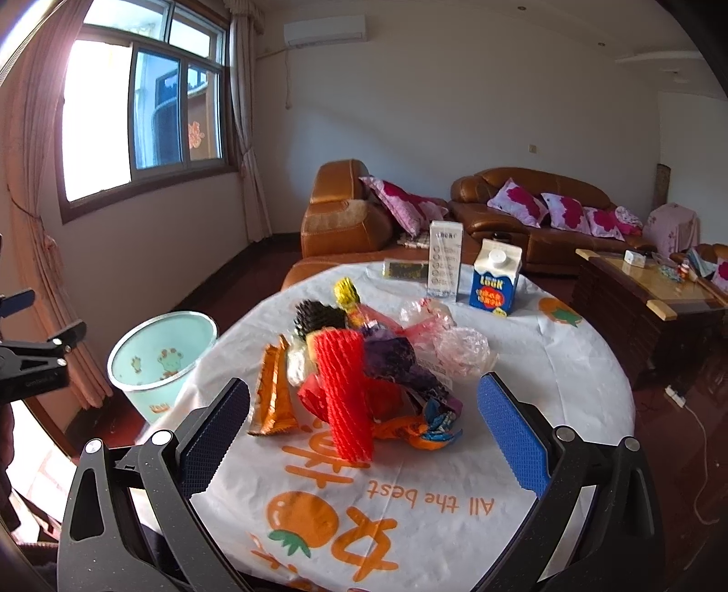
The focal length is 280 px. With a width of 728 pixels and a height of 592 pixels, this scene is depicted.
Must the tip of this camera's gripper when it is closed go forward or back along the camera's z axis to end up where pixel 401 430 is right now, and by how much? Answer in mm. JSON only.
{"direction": "forward", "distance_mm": 93}

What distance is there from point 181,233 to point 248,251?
3.167 feet

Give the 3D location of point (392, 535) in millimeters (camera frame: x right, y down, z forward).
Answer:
(23, 171, 149)

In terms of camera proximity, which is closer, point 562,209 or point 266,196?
point 562,209

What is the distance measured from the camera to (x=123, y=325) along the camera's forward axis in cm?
108.7

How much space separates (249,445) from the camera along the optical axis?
22.2cm

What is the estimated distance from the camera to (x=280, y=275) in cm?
225.2

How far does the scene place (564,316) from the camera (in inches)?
15.22

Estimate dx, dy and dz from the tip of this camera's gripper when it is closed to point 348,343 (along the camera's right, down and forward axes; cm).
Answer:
(-1.0, -0.4, 7.2)

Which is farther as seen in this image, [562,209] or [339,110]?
[339,110]

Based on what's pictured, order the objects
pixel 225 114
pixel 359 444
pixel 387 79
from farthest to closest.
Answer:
pixel 387 79 → pixel 225 114 → pixel 359 444

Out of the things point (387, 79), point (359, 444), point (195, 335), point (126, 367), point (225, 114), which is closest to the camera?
point (359, 444)

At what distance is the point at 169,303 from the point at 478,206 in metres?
2.42

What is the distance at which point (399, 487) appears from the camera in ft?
0.62

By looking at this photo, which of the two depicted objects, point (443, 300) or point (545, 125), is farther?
point (545, 125)

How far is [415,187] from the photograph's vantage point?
2.63 meters

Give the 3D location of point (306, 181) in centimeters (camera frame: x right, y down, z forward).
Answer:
(-54.0, -117.7, 262.5)

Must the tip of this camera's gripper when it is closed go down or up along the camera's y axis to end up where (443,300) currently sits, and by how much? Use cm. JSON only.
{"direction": "up", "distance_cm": 3.4}

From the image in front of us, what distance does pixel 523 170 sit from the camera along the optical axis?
87.70 inches

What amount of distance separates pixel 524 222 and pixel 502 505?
7.519 feet

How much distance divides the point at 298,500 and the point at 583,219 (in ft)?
9.49

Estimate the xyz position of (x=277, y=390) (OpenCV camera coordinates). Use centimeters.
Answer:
(-8.5, 9.4, 27.0)

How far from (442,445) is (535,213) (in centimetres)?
242.2

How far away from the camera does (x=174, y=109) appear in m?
1.33

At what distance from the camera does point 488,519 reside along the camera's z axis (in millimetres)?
150

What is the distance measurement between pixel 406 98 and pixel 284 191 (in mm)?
1561

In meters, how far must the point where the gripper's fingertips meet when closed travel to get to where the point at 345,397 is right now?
0.09
